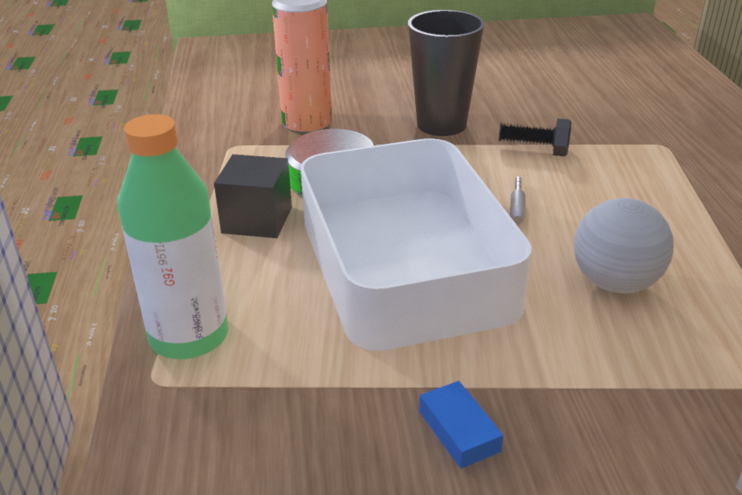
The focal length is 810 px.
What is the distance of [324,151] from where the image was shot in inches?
28.76

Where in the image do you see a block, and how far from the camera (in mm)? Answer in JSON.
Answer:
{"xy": [461, 424], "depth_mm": 489}

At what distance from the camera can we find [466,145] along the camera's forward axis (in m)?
0.809

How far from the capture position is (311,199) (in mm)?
631

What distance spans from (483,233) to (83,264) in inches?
55.79

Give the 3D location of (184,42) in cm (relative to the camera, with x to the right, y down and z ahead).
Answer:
(-24.4, -26.8, 105.3)

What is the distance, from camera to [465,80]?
794mm

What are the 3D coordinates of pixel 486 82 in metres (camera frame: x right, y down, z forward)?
(0.134, -0.192, 0.937)

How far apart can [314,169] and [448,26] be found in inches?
9.56

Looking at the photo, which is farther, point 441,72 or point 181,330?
point 441,72

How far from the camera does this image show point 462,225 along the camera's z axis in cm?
68.7

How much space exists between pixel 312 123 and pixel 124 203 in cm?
35.4

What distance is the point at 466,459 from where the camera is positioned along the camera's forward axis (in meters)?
0.478

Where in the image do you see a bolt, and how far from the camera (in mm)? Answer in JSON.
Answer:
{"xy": [540, 135], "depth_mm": 783}

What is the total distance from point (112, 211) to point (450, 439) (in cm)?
172.0

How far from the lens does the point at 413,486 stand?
0.470 meters

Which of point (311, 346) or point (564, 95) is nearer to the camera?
point (311, 346)

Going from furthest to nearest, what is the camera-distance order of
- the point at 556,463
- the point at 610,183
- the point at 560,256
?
the point at 610,183, the point at 560,256, the point at 556,463

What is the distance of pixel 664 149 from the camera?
31.40 inches
